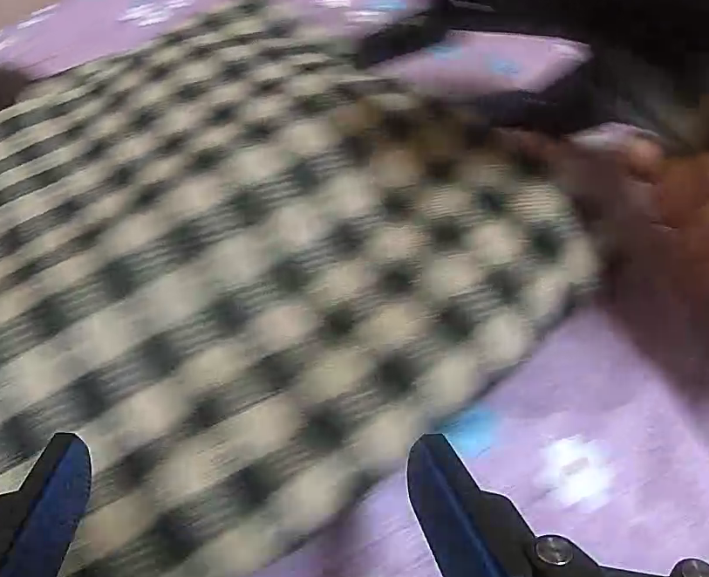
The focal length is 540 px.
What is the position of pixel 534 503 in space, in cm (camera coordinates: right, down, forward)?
(6.1, 6.8, 16.0)

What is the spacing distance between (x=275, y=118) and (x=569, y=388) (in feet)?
0.523

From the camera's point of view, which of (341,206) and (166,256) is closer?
(166,256)

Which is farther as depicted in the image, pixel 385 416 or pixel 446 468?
pixel 385 416

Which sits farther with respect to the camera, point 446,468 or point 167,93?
point 167,93

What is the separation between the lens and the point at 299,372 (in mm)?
162

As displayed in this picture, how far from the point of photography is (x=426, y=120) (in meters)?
0.228

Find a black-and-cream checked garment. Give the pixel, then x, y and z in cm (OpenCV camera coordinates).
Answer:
(95, 277), at (-8.5, -0.4, 16.4)

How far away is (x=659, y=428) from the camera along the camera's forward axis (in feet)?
0.578

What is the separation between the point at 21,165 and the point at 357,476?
0.197 metres

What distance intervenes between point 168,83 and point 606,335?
0.758 feet

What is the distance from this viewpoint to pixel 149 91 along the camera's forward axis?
0.784 ft

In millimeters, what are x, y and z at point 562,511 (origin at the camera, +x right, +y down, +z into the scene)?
(72, 71, 158)

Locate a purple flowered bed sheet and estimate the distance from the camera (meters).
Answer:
(601,502), 0.160 meters

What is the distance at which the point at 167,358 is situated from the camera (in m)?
0.154

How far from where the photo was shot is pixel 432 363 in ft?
0.576

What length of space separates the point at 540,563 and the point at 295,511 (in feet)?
0.278

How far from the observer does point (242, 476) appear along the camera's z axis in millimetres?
141

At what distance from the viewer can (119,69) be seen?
0.857 ft
